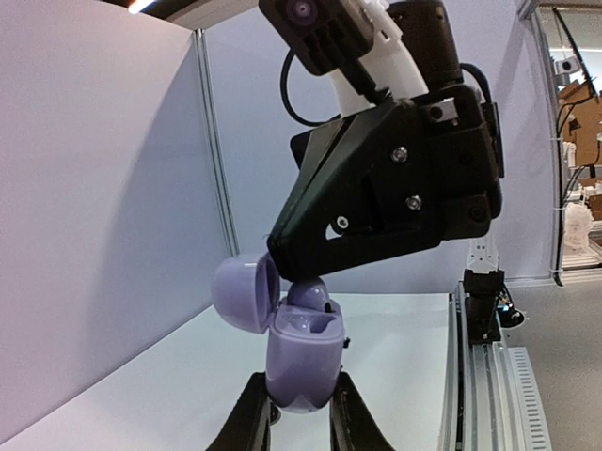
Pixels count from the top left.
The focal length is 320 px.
Which is farther from the spot the photo was taken from, the spot at pixel (182, 56) or the spot at pixel (297, 197)?

The spot at pixel (182, 56)

Judging from the image, how far is the spot at pixel (530, 54) from the spot at pixel (198, 52), in centimeters?

Roughly 103.7 centimeters

The spot at pixel (30, 227) — depth, in centimeters?

Roughly 49.2 centimeters

Estimate, in the real 3D scene, the distance from the spot at pixel (349, 356) to the spot at pixel (297, 197). Use centimeters.

Roughly 58.2 centimeters

